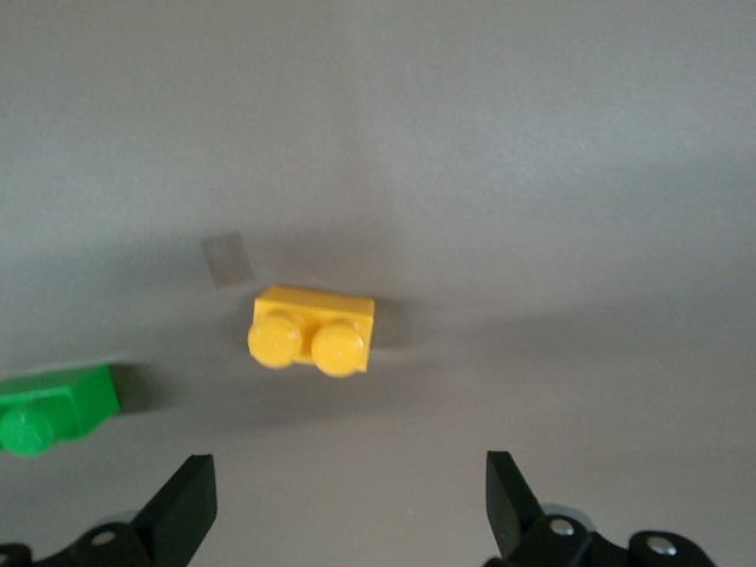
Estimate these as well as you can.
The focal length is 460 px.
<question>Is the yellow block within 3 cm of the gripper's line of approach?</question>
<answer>No</answer>
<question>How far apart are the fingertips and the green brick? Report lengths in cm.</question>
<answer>The green brick is 17.3 cm away.</answer>
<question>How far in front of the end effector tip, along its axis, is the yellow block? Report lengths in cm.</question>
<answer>7.9 cm.</answer>
